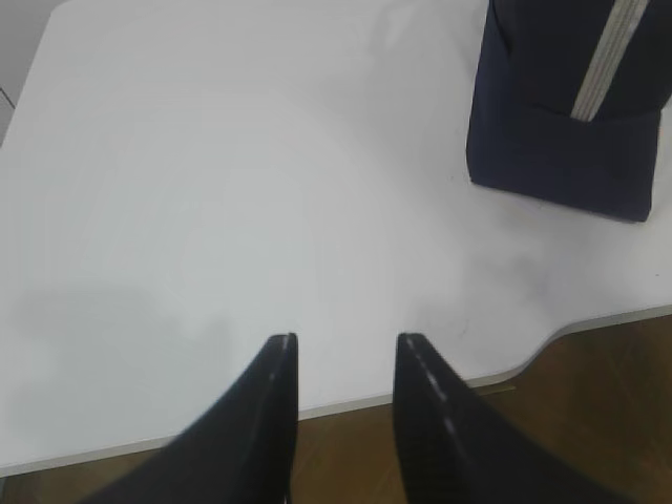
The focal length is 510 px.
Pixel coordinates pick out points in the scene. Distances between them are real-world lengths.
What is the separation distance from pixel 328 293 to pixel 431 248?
9.2 cm

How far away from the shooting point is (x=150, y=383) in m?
0.374

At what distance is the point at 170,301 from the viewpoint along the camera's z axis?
41.5 cm

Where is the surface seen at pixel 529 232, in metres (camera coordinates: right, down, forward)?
(0.157, -0.002, 0.421)

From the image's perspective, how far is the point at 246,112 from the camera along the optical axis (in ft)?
1.791

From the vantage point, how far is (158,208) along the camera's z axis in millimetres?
477

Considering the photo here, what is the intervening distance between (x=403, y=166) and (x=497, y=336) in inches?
7.16

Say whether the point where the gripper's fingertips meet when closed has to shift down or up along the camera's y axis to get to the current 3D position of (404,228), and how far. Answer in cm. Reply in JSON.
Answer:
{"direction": "up", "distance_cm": 4.1}

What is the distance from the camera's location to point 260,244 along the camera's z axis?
441 mm

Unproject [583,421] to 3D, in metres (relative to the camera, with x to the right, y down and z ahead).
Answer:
(0.523, 0.395, 1.103)

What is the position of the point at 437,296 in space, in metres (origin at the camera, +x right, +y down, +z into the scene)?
(0.077, 0.047, 0.394)

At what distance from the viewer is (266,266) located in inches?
16.79

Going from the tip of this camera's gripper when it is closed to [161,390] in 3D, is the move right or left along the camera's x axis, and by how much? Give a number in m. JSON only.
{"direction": "left", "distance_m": 0.127}

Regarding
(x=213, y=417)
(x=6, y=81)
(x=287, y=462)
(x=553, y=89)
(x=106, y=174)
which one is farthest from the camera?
(x=6, y=81)

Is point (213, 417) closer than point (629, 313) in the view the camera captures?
Yes

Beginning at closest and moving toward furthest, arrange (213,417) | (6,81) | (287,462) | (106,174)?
(213,417), (287,462), (106,174), (6,81)

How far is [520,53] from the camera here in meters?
0.348

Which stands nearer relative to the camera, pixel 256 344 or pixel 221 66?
pixel 256 344

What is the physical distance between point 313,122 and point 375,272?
7.58 inches

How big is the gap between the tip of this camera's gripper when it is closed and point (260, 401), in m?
0.038

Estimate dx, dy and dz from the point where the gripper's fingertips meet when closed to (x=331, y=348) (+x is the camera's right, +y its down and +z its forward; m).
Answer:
(-0.006, 0.047, 0.258)

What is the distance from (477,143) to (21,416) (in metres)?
0.397

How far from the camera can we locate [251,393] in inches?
3.51

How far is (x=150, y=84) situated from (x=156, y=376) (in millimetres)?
357

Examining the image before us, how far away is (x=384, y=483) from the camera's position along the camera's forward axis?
3.115 feet

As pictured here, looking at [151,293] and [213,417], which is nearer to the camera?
[213,417]

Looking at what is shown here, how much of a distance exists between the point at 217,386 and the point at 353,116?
0.976ft
